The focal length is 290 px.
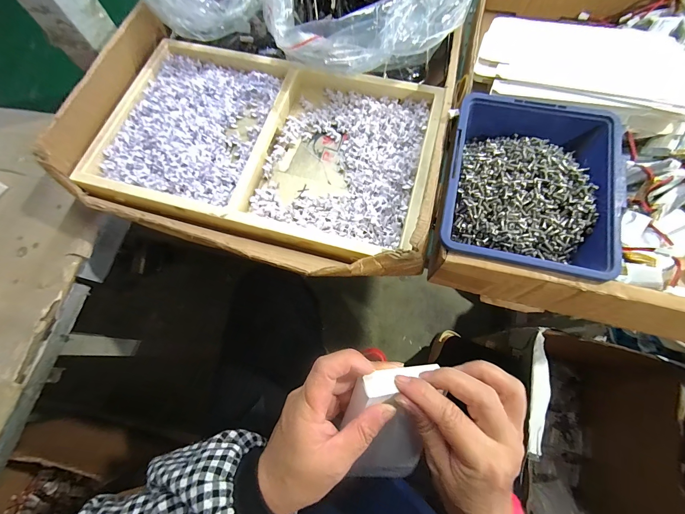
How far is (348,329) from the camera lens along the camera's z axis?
0.986m

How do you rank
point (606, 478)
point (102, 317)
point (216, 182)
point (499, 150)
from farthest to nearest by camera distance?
1. point (102, 317)
2. point (606, 478)
3. point (216, 182)
4. point (499, 150)

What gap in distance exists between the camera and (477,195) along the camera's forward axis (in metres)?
0.235

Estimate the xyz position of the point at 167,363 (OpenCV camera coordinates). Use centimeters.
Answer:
(-55.0, 33.7, 92.9)

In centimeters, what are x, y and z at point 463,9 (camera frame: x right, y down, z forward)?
(10.9, -22.3, 26.6)

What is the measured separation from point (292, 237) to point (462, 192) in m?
0.147

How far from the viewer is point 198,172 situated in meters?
0.284

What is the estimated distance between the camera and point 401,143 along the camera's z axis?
0.947 ft

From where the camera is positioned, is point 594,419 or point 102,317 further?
point 102,317

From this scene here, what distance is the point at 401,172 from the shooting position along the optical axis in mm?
277

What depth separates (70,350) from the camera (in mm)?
366

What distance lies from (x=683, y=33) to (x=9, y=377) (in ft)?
2.325

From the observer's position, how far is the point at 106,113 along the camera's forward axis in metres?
0.303

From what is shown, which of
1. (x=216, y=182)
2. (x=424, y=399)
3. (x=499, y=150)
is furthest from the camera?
(x=216, y=182)

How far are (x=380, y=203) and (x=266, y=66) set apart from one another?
20.7cm

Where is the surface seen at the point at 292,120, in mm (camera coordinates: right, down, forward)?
(-52, -144, 311)

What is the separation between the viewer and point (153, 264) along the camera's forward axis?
3.463ft

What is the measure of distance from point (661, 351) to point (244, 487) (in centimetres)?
81.6

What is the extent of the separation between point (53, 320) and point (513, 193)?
417 mm

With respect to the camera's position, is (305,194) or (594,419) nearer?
(305,194)

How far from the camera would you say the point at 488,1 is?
0.357 meters

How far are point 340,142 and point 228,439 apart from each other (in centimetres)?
29.3

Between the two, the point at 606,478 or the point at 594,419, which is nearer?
the point at 606,478
